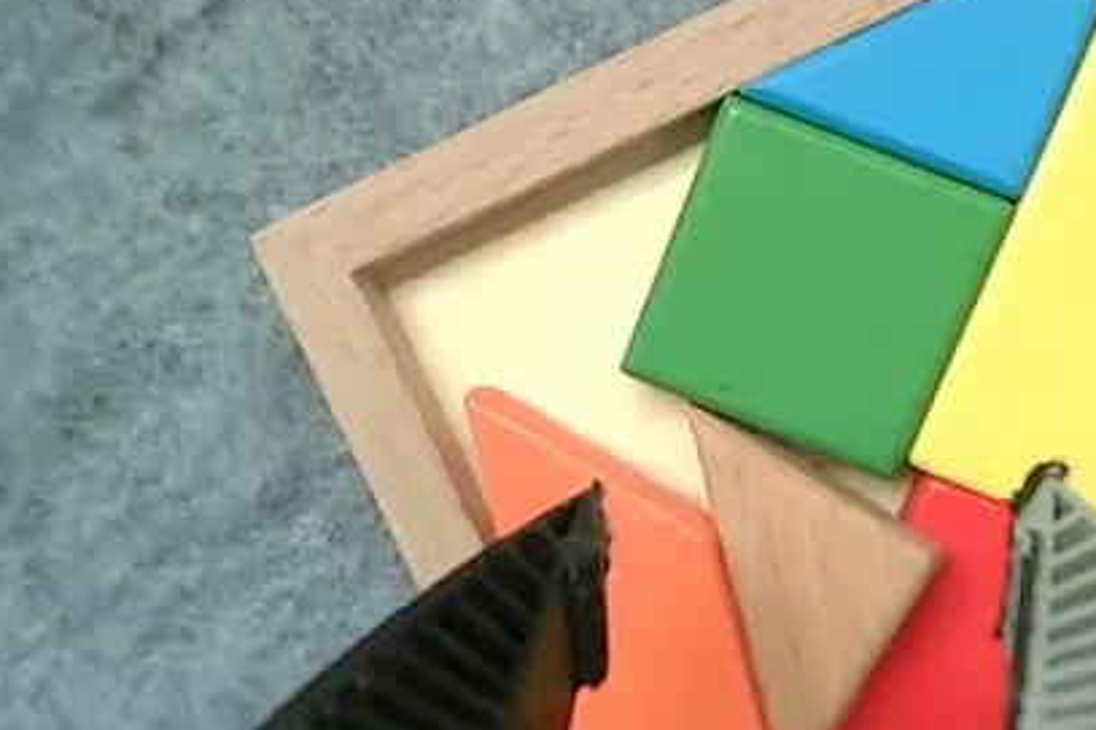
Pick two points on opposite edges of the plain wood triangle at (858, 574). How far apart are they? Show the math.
Physical span ≈ 2.4 cm
Opposite edges: (739, 605), (932, 556)
Span in pixels = √((932 − 739)² + (605 − 556)²) = 199 px
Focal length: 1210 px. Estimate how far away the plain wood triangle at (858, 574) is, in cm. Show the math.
Distance from the camera = focal length × physical span / span in pixels = 1210 × 2.4 / 199 = 14.6 cm
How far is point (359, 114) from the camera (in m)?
0.154
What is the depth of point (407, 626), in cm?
10.4
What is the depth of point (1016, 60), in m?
0.135
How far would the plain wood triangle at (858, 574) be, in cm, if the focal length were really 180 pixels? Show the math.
Distance from the camera = focal length × physical span / span in pixels = 180 × 2.4 / 199 = 2.2 cm
